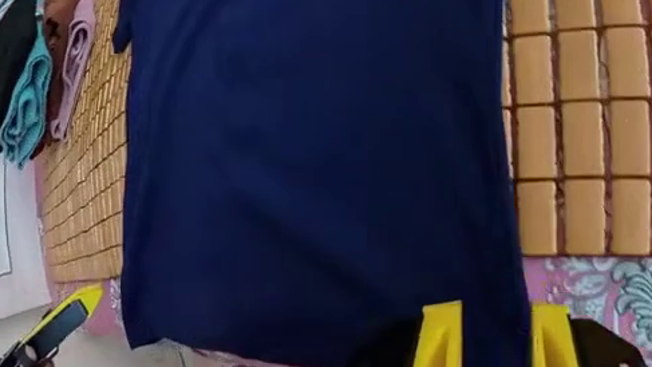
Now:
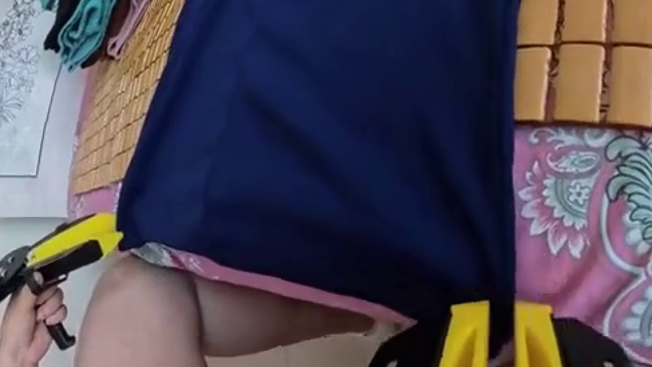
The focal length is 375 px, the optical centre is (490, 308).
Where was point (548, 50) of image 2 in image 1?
[552, 183]
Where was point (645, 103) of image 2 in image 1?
[643, 229]
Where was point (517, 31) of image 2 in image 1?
[519, 161]
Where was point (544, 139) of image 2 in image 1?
[559, 267]
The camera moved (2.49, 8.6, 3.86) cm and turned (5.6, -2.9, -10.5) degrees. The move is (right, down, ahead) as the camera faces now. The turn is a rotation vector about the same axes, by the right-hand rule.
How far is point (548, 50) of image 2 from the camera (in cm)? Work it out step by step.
Match in image 1: (552, 183)
Lens distortion: too large to triangulate
Depth by eye ≈ 15.8 cm
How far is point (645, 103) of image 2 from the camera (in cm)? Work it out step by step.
Match in image 1: (643, 229)
Lens distortion: too large to triangulate
Depth by eye ≈ 14.5 cm
